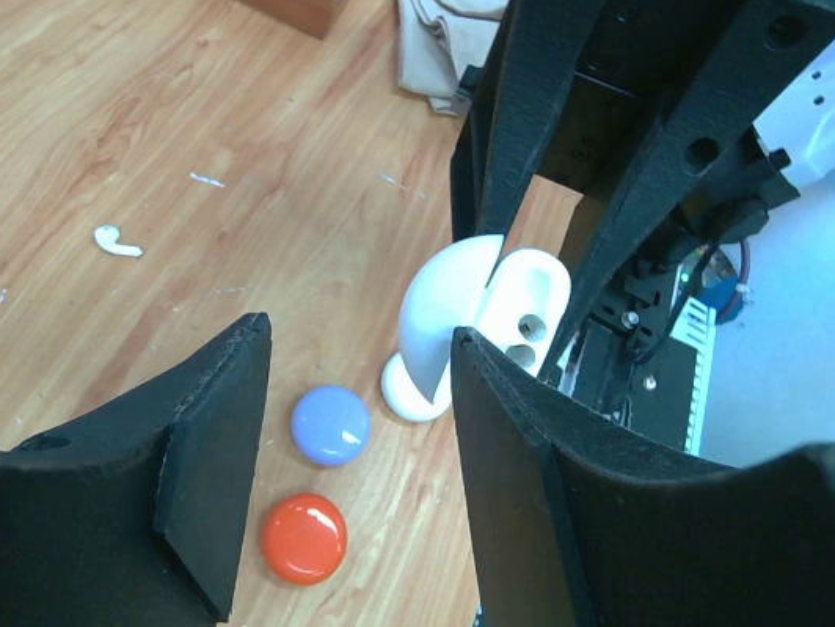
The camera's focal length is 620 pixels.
Question: Is the orange-red round puck left or right of the robot hand?
Answer: left

Question: How far back from the lens is the orange-red round puck, in centimeters? Round it. Leave out the unit.
Answer: 34

